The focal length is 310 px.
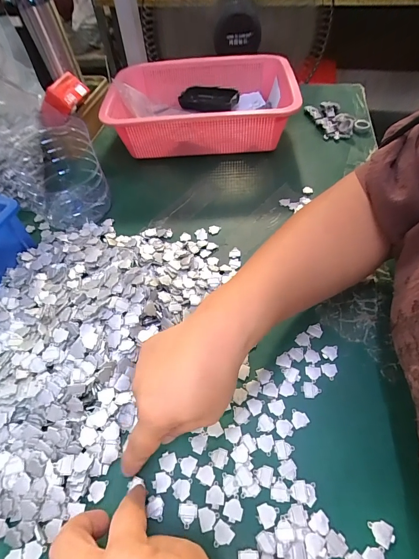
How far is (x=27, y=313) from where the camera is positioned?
318mm

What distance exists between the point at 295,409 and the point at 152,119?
417 millimetres

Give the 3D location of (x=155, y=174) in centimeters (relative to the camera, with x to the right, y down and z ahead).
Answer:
(-8.9, -17.2, 50.9)

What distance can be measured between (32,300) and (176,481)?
23.0 cm

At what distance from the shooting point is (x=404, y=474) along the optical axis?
0.24m

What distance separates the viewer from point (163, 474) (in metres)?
0.25

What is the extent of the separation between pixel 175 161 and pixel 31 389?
40.1cm

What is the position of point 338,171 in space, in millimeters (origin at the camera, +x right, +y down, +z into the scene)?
(197, -164, 472)

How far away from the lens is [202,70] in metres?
0.58

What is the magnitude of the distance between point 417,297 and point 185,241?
0.27 m

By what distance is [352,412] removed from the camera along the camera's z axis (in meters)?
0.27

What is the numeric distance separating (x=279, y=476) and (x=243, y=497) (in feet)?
0.10

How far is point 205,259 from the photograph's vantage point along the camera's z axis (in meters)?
0.38

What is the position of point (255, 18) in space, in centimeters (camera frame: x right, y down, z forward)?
(9.4, -53.0, 63.1)

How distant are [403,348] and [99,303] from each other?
25.7 centimetres

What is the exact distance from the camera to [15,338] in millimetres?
292

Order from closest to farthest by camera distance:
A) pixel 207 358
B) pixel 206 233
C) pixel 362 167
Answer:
pixel 207 358, pixel 362 167, pixel 206 233

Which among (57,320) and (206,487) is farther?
(57,320)

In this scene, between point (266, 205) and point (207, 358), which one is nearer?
point (207, 358)

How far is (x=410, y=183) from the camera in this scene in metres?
0.24

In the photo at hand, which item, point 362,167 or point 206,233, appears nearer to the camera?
point 362,167

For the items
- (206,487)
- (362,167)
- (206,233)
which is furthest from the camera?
(206,233)

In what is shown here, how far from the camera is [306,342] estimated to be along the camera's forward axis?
0.31m
